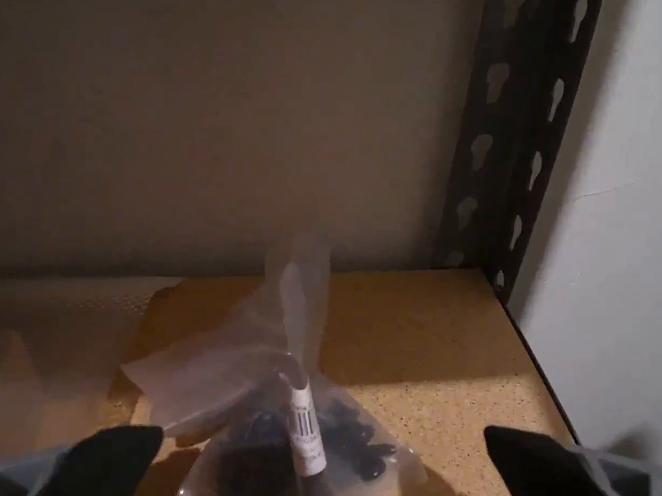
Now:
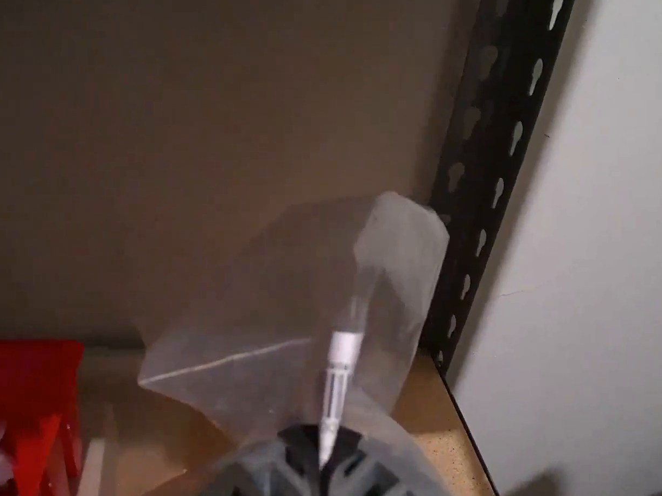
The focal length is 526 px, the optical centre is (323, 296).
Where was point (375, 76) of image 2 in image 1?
out of view
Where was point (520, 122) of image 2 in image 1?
out of view
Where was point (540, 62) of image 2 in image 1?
out of view
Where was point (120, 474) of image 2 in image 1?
[7, 428]
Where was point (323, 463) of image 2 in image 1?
on the gripper
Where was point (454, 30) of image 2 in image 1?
out of view
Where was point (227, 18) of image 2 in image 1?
out of view
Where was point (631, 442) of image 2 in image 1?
out of view
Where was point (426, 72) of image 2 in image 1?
out of view
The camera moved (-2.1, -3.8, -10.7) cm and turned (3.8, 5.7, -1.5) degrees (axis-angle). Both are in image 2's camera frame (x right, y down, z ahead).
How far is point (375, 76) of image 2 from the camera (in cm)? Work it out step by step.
In image 1: out of view, so can't triangulate
Depth by eye ≈ 31.7 cm
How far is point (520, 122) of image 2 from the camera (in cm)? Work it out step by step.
In image 1: out of view, so can't triangulate
Depth by eye ≈ 31.2 cm
